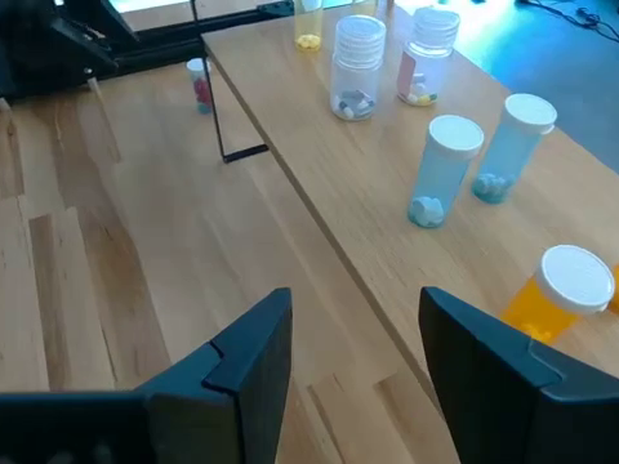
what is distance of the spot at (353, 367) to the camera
33.6 centimeters
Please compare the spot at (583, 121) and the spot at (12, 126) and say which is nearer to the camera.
the spot at (12, 126)
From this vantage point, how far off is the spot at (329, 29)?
37.9 centimeters
